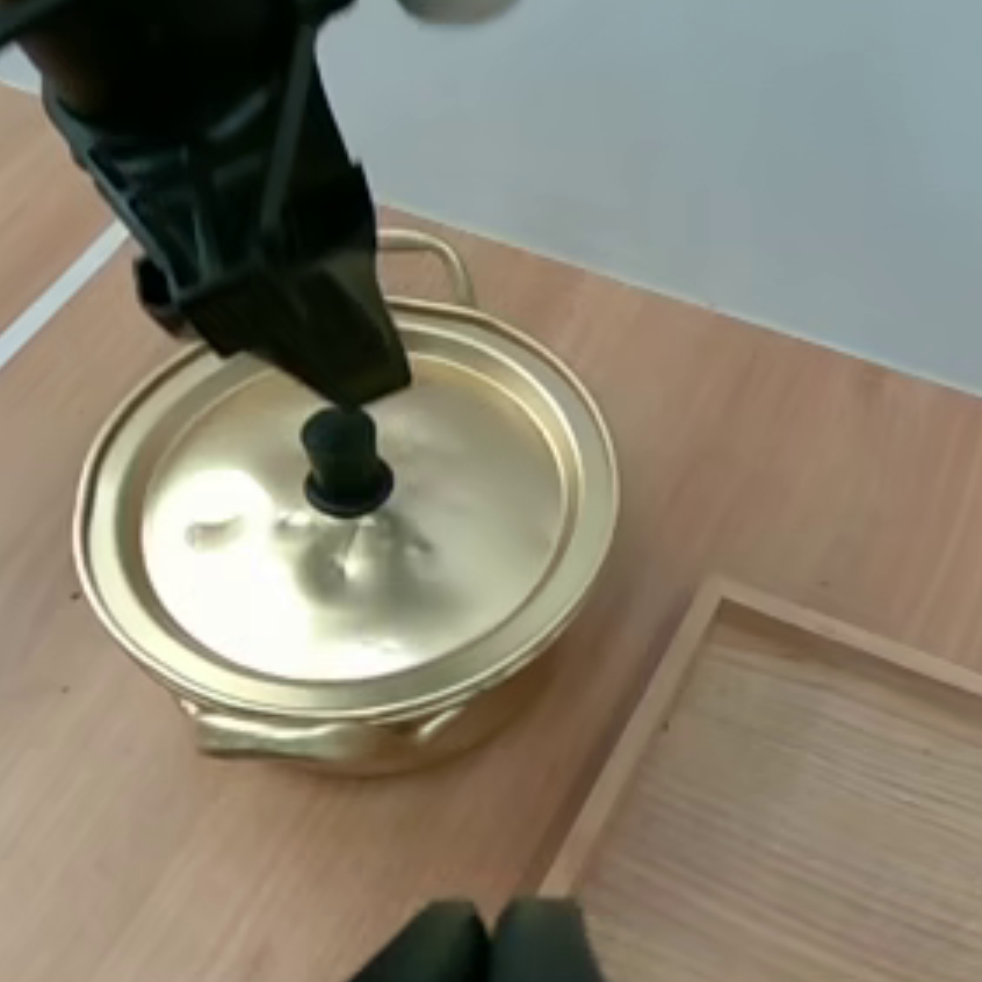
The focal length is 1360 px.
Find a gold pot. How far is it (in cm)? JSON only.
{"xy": [374, 642], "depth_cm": 39.8}
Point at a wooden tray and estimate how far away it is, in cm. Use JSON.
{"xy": [854, 858], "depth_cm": 43.2}
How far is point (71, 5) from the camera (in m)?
0.231
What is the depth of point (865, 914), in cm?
42.1
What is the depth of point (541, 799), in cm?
44.9
